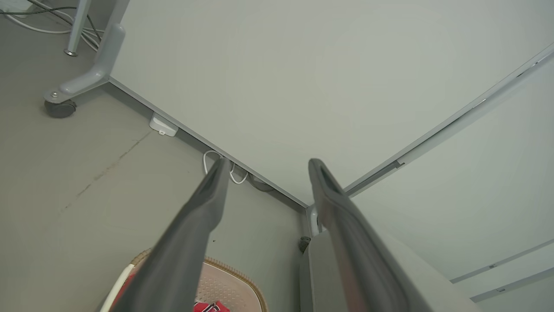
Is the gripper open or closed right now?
It's open.
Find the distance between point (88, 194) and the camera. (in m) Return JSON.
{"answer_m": 0.477}
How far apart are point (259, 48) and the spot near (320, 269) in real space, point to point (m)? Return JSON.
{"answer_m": 0.666}
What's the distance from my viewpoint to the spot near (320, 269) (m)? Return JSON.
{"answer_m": 0.619}
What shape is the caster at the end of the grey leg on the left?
It is a round wheel.
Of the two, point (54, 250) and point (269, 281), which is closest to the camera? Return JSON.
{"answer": "point (54, 250)"}
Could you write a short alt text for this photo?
A gripper's two dark fingers reach over a grey floor beside large pale panels, with a tan container holding something red below.
